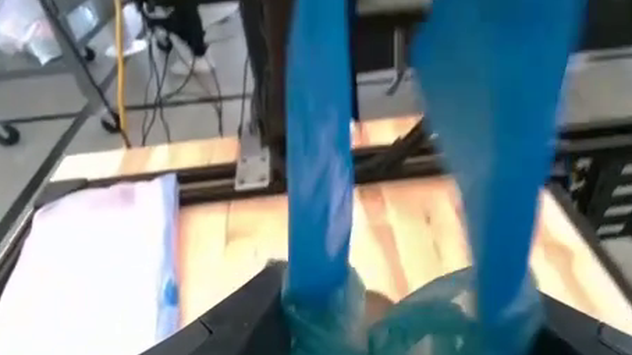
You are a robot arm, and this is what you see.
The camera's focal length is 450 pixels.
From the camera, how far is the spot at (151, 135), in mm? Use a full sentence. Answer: The spot at (151, 135) is at a depth of 2385 mm.
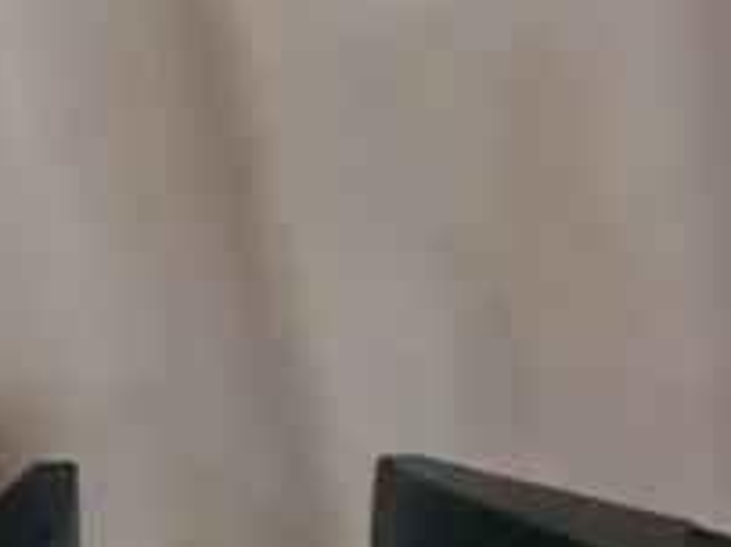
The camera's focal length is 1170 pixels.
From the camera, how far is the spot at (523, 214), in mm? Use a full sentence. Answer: The spot at (523, 214) is at a depth of 262 mm.
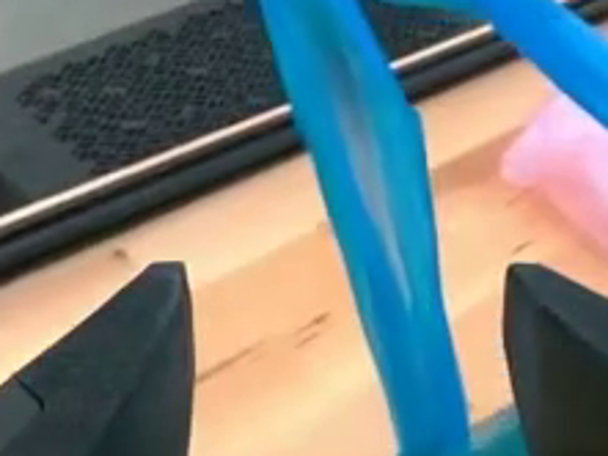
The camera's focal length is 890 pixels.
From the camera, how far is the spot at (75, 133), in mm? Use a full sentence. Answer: The spot at (75, 133) is at a depth of 808 mm.
